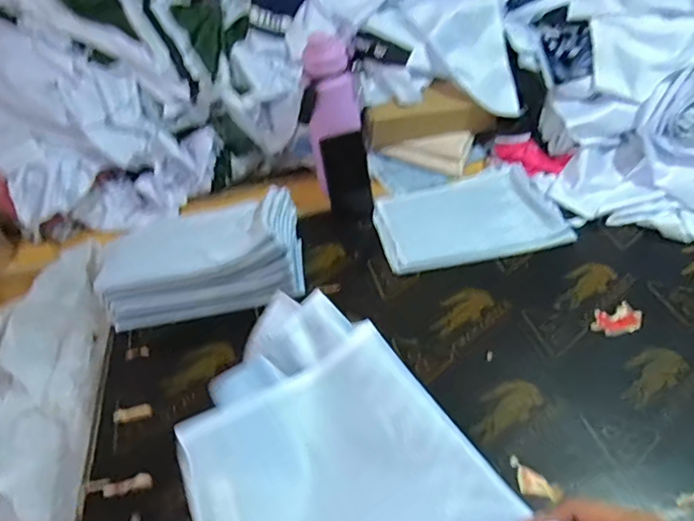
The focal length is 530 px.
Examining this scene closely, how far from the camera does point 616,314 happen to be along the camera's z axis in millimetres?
763

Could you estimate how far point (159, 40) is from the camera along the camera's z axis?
907mm

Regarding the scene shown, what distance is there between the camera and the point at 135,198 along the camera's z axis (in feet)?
3.302

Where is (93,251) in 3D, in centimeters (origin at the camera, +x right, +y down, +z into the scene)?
(-45.0, -1.6, 93.4)

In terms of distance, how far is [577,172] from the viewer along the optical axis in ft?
3.071

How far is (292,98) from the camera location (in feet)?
3.298

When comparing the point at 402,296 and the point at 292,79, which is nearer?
the point at 402,296

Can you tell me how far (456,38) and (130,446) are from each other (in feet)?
2.787

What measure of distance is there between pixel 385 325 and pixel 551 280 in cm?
27.7

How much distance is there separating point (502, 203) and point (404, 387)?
49.3 cm

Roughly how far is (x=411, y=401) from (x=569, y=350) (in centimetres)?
29.2

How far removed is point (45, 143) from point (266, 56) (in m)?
0.414

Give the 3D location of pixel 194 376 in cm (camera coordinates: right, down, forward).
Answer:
(-22.3, 16.9, 76.6)

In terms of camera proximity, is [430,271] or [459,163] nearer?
[430,271]

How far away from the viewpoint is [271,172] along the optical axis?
1.046 m

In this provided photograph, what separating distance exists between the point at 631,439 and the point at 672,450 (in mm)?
43

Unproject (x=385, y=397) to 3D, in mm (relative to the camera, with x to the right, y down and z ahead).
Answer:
(42, 147, 565)

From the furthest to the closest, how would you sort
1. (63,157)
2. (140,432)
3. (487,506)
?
1. (63,157)
2. (140,432)
3. (487,506)

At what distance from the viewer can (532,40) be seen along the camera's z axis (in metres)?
0.958

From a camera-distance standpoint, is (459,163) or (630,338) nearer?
(630,338)

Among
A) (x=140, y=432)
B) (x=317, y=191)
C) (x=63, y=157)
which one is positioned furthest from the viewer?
(x=317, y=191)

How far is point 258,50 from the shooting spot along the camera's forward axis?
943 millimetres

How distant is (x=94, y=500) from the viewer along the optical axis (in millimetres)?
635
